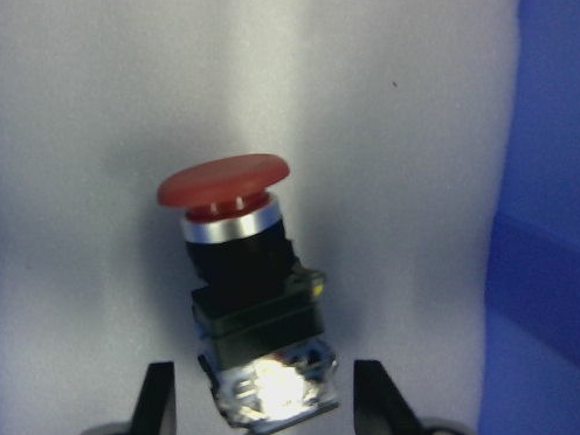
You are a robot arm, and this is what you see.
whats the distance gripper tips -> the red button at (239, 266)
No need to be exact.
About 4 cm

